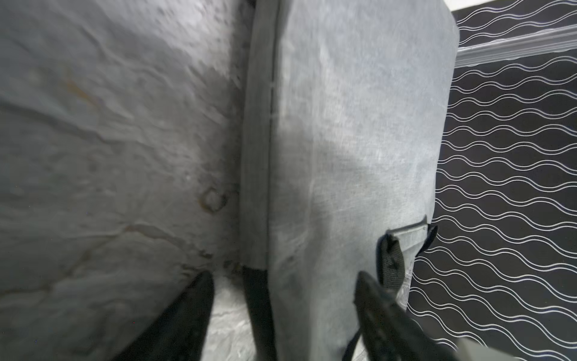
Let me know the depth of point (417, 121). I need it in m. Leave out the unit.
0.201
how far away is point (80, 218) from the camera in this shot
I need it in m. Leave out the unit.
0.061
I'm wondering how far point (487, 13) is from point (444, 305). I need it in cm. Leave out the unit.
72.8
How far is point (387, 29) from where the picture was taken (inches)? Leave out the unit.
5.2
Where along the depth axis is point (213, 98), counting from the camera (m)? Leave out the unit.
0.086
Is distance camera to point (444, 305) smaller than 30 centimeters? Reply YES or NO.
NO.
